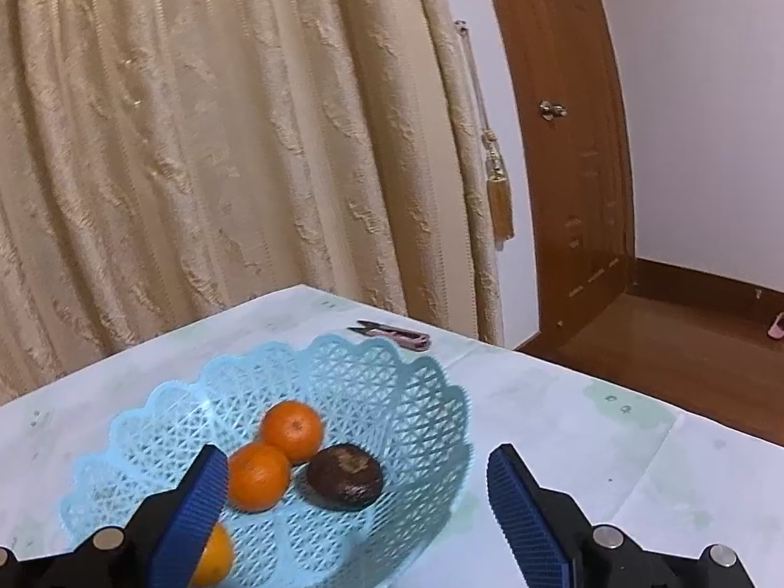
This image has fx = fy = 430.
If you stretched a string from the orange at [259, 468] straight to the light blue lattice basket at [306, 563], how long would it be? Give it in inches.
~2.1 inches.
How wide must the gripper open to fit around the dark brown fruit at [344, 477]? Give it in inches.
~1.4 inches.
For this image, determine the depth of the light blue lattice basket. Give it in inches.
~7.4 inches.
